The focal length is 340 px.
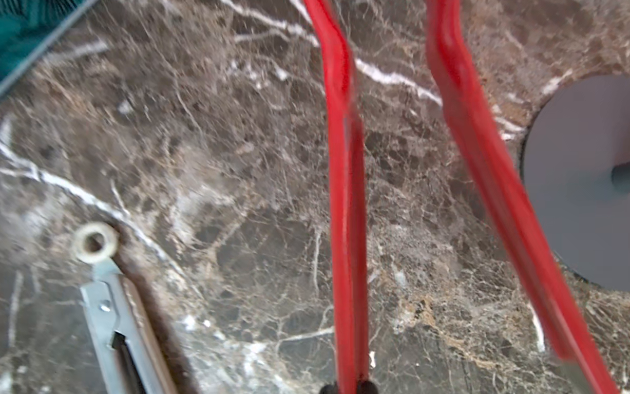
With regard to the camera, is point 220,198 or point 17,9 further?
point 17,9

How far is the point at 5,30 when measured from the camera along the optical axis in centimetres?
27.4

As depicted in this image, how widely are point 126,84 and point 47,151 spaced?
6.4 cm

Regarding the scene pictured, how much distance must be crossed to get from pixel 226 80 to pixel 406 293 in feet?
0.588

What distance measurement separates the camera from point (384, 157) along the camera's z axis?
0.755 ft

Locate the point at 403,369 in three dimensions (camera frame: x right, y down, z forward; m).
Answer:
(0.055, 0.100, 0.208)

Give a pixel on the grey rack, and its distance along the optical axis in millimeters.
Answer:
(593, 236), 214 millimeters

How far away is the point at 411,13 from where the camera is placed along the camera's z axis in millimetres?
247

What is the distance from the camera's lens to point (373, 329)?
0.690ft

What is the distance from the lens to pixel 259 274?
22.0 centimetres

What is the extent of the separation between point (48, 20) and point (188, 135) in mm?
168

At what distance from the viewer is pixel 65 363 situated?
0.215m

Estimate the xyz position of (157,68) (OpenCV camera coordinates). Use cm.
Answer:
(-10.6, -8.2, 24.5)

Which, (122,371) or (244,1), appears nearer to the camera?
(122,371)

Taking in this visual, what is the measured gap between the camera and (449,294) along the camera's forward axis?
0.214 m

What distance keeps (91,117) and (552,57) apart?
32.2 centimetres

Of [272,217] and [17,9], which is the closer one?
[272,217]

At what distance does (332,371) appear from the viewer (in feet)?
0.689
